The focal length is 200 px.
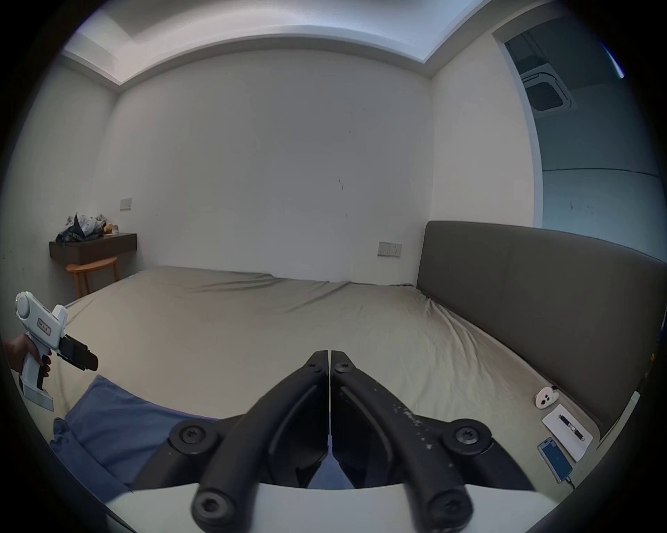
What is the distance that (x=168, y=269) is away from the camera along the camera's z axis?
1068 millimetres

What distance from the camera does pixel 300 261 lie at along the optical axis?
4.234ft

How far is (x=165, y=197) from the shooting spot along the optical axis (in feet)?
3.423

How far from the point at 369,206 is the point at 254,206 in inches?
30.03

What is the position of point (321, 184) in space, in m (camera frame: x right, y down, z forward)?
(-0.080, -0.536, 1.199)

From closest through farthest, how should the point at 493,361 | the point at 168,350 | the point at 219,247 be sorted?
the point at 168,350
the point at 493,361
the point at 219,247

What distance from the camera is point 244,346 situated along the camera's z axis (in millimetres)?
531

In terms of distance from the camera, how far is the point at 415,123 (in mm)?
1169

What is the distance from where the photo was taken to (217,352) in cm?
47.3

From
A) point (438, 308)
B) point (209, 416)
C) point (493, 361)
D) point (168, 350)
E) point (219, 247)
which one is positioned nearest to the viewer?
point (209, 416)

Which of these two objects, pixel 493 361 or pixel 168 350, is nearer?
pixel 168 350

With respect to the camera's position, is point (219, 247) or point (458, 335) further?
point (219, 247)

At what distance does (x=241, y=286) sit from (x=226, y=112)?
4.065ft

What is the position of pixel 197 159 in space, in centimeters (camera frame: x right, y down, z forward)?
(-95.8, -75.8, 102.7)

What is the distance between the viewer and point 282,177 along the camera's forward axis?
115.5 cm

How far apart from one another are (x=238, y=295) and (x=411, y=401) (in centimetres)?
86.1

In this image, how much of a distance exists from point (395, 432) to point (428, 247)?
1.382 meters

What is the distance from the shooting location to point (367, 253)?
1.338m

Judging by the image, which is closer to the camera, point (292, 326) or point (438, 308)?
point (292, 326)

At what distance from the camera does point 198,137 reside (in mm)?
987

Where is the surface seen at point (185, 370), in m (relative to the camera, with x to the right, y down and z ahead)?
(-0.383, 0.266, 0.367)

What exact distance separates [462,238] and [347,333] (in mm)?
795

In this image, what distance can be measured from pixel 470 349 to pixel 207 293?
3.922 ft
